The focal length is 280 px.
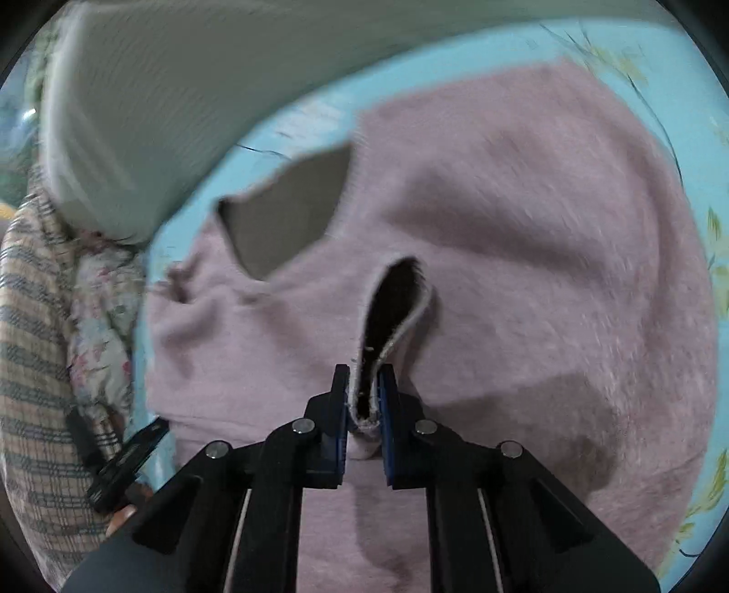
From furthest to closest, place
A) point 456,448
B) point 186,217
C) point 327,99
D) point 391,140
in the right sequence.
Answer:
point 186,217
point 327,99
point 391,140
point 456,448

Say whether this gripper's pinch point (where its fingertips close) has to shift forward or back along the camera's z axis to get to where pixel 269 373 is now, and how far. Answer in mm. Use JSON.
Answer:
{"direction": "forward", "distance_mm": 48}

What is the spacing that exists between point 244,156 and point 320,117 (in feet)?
0.31

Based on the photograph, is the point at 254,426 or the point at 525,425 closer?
the point at 525,425

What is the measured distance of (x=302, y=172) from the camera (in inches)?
7.53

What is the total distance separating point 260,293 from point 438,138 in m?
0.16

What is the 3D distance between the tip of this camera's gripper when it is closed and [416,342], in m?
0.03

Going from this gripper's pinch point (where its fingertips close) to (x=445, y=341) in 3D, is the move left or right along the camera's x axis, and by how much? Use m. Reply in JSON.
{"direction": "right", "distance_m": 0.038}

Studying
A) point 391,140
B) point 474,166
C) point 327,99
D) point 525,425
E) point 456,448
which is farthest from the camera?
point 327,99

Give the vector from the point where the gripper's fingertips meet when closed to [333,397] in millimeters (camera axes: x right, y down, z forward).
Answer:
(-11, -2, -32)

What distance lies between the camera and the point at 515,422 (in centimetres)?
10.0

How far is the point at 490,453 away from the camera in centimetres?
6.5

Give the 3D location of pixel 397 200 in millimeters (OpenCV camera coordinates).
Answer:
(20, -58, 150)

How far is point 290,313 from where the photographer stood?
17.4 centimetres

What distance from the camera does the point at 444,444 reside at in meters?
0.07

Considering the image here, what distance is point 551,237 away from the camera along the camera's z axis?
9.8 cm

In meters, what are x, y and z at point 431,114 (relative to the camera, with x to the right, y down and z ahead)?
(0.043, -0.115, 0.141)

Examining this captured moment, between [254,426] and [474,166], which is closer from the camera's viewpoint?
[474,166]

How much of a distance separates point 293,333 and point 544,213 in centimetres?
15.3

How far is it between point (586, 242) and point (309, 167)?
0.18m

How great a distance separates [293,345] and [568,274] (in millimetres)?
154

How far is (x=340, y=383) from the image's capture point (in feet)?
0.35

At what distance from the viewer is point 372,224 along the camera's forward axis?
15.7 centimetres

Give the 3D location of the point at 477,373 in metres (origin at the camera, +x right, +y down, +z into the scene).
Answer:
(0.052, 0.032, 0.117)

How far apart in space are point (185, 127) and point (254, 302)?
0.769ft

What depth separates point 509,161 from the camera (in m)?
0.11
